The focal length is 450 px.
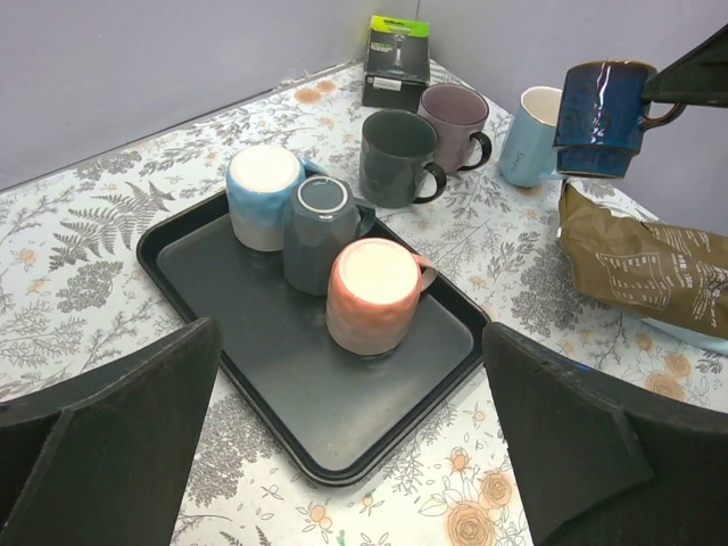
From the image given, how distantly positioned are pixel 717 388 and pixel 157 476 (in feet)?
1.862

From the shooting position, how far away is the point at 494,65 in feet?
2.404

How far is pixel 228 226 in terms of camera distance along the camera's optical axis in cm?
52.7

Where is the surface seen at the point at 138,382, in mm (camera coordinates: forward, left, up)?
(94, 46, -22)

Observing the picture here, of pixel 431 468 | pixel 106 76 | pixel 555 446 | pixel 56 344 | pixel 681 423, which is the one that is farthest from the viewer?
pixel 106 76

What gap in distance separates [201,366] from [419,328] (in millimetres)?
359

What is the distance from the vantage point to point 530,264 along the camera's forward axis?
1.768 feet

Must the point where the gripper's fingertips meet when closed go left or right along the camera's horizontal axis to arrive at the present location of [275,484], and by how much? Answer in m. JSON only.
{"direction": "left", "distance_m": 0.066}

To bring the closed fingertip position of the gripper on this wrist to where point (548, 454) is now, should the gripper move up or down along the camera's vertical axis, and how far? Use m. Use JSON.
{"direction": "down", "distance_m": 0.022}

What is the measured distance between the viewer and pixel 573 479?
0.290 ft

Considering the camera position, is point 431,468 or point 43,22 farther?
point 43,22

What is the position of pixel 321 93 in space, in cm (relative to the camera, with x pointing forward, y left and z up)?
(69.5, 5.3, 28.6)

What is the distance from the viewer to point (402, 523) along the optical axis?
0.367 metres

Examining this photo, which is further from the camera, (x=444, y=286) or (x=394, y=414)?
(x=444, y=286)

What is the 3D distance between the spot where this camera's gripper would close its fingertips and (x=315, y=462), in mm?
279

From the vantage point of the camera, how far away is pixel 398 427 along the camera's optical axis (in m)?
0.405

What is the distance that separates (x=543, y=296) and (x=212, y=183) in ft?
1.397

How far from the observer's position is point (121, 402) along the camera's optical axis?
0.088 metres

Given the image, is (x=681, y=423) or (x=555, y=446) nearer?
(x=681, y=423)

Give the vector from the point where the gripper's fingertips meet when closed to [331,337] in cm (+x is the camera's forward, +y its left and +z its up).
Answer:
(30.9, 2.3, -4.4)

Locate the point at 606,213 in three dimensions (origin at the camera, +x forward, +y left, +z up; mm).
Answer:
(516, -294, 74)

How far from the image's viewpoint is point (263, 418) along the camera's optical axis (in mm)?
382

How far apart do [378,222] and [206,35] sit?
349mm

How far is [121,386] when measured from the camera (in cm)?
8.9

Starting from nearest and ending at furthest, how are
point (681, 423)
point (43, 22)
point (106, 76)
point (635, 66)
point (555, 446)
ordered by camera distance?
point (681, 423) → point (555, 446) → point (635, 66) → point (43, 22) → point (106, 76)

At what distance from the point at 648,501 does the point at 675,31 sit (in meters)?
0.664

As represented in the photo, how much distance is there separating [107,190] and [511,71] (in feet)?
2.050
